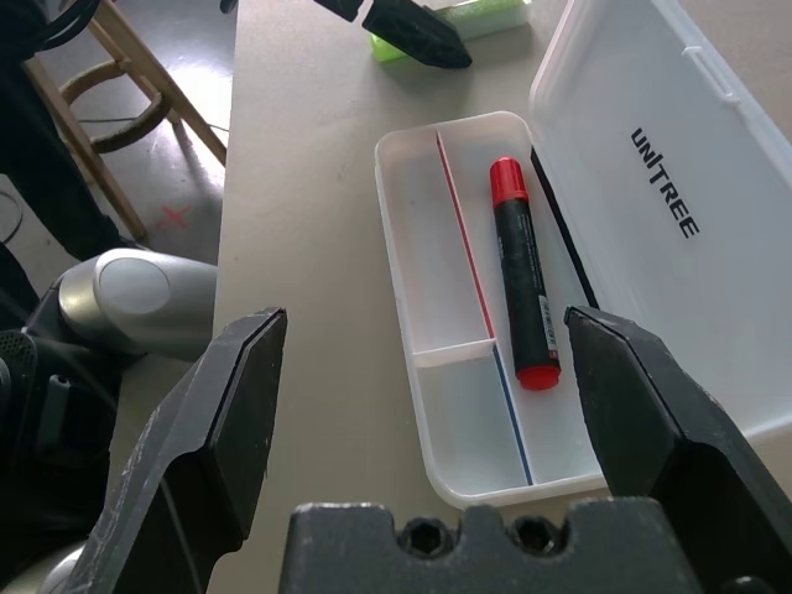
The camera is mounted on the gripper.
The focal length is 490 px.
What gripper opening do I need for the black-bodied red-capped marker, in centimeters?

about 1.7 centimetres

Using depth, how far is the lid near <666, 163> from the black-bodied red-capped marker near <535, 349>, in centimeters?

about 8.5 centimetres

